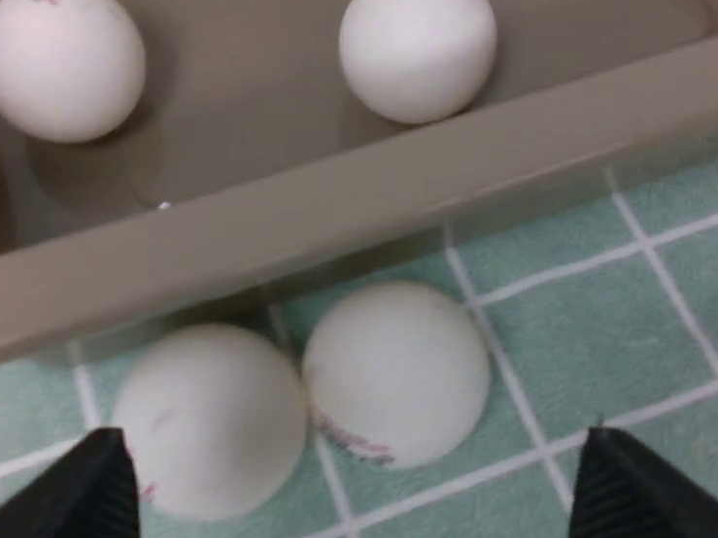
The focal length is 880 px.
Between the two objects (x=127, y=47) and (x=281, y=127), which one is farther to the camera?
(x=281, y=127)

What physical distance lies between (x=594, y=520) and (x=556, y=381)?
10.4 centimetres

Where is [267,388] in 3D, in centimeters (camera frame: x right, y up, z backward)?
(-1.8, -2.4, -17.2)

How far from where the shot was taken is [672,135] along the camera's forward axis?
0.440 feet

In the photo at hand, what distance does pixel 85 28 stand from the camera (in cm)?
20.6

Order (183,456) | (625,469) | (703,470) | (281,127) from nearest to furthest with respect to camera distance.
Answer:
(625,469) < (183,456) < (703,470) < (281,127)

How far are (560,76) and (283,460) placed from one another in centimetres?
14.0

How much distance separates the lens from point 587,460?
11.1cm

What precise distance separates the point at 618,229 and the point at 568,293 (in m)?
0.02

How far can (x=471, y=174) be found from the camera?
129 mm

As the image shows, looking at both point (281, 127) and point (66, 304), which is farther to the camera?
point (281, 127)

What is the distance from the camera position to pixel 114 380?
20.8cm

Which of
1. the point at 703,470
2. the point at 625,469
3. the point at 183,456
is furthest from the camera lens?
the point at 703,470

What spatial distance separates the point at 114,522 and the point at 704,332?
0.16 metres

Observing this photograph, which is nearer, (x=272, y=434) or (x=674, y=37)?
(x=272, y=434)

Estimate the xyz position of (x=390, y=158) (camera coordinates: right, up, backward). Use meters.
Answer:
(0.005, 0.016, -0.130)

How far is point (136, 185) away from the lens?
0.23 meters

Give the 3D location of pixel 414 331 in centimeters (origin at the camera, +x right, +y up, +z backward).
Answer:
(1.1, -1.3, -17.7)

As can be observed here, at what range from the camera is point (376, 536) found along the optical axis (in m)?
0.19

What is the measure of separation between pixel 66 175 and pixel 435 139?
133 mm

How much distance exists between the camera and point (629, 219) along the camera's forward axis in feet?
0.76

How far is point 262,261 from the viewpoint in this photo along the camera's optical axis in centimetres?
12.2

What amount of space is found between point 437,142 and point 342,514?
10.0cm
